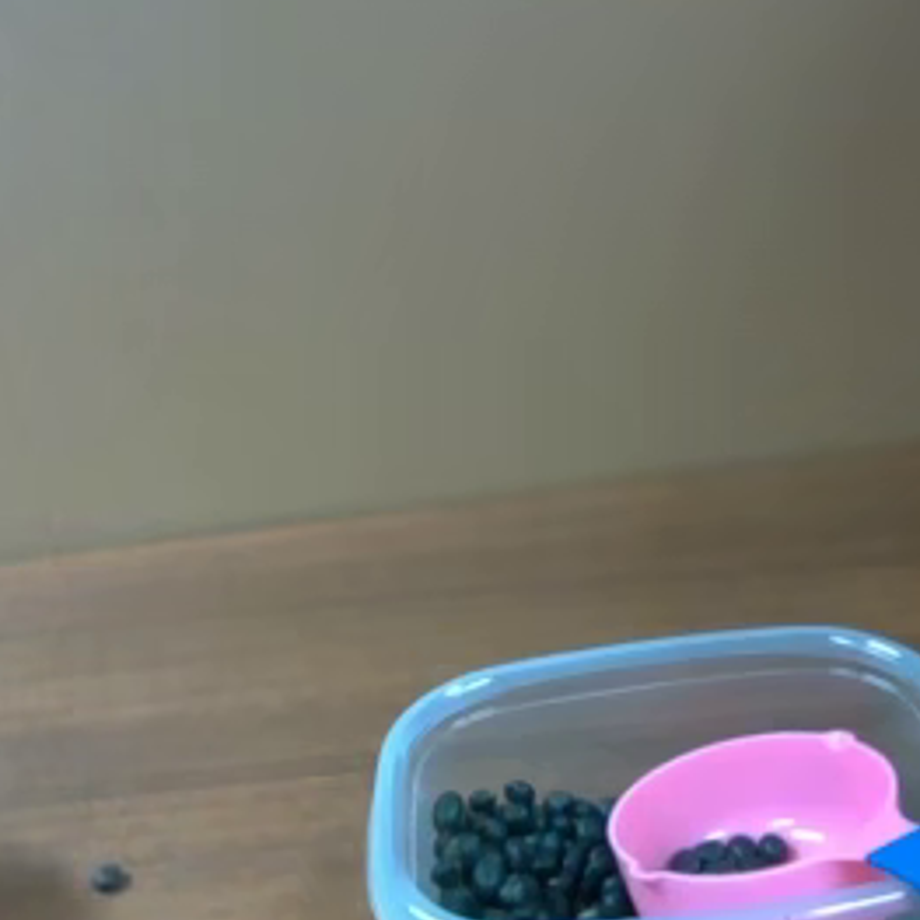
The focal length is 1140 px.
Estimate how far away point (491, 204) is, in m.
0.57
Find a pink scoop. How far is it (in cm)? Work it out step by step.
Position in the image: (795, 785)
Endpoints: (614, 845), (897, 795)
Size in pixels = √((897 − 614)² + (845 − 795)²) = 287 px
Real size ≈ 7.7 cm
Depth = focal length × real size ÷ size in pixels = 1140 × 7.7 ÷ 287 = 30.6 cm
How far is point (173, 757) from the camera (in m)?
0.45
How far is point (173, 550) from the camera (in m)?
0.62
